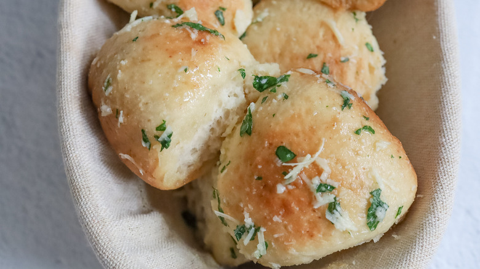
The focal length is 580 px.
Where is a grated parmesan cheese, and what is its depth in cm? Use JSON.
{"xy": [301, 165], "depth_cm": 17.9}
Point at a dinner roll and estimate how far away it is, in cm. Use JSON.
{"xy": [311, 172], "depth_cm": 18.1}
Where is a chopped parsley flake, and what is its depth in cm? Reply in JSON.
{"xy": [199, 28], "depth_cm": 20.0}
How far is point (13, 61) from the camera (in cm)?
27.0
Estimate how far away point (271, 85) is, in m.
0.199
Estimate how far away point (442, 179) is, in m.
0.198
